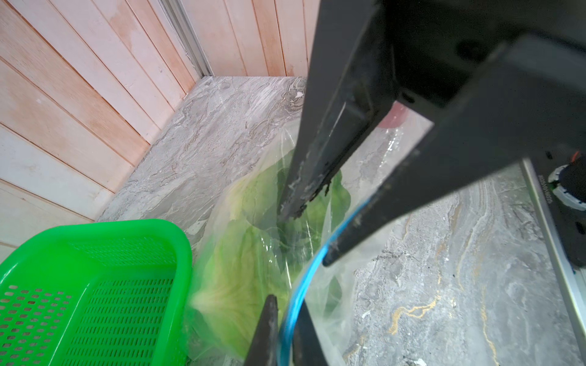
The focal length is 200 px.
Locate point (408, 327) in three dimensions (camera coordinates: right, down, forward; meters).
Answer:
(0.139, 0.151, 0.236)

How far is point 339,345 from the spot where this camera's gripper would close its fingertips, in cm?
19.0

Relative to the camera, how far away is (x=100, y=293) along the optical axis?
0.32 meters

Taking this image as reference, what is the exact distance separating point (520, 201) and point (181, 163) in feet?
1.88

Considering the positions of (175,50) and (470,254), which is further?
(175,50)

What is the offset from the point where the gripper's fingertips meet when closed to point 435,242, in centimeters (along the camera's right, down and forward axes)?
(19.9, 1.9, 18.2)

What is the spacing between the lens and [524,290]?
235 millimetres

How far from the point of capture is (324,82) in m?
0.06

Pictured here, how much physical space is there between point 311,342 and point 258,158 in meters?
0.36

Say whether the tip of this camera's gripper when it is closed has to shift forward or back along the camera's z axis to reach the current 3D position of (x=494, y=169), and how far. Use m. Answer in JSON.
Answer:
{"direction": "back", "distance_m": 0.048}

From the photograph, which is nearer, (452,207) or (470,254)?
(470,254)

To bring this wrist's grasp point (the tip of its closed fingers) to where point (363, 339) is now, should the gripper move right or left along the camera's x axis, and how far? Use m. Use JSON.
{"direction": "right", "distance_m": 0.087}

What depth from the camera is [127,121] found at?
455mm

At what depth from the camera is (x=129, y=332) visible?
27.7cm

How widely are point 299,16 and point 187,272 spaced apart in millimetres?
540

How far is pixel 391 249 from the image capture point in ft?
0.92

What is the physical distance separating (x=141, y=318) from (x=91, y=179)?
0.29 m

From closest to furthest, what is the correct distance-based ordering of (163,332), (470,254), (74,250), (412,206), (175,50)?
(412,206), (163,332), (470,254), (74,250), (175,50)

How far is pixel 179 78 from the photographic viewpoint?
56.9 cm

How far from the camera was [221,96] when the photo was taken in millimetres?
541

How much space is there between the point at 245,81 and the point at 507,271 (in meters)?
0.61

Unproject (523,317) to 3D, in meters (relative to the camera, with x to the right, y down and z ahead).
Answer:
(0.258, 0.134, 0.224)

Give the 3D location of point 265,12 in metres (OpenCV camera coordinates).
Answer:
(-0.053, -0.387, 0.485)

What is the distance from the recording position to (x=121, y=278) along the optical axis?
1.051 feet

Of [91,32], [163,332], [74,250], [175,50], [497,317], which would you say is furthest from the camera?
[175,50]

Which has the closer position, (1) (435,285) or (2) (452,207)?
(1) (435,285)

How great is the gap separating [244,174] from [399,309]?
0.31 meters
